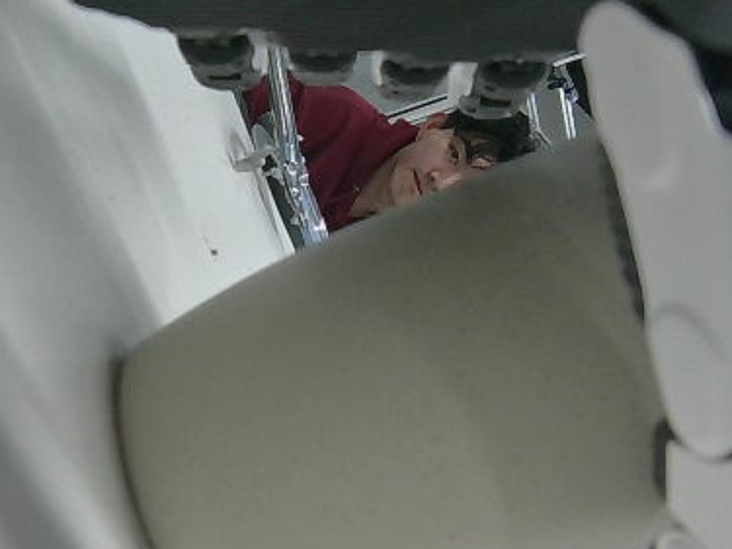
Which is farther away in this picture, the surface at (516,12) or the surface at (32,151)? Answer in a sentence.
Ranking the surface at (516,12) and the surface at (32,151) by depth, the farther comes out as the surface at (32,151).
Is the camera closer to the surface at (369,520) than to the surface at (125,219)? Write 1 for yes and 0 for no.
1
Which of these two is further from the camera: the surface at (196,211), the surface at (471,380)? Answer in a sentence.
Between the surface at (471,380) and the surface at (196,211), the one that lies farther from the camera is the surface at (196,211).
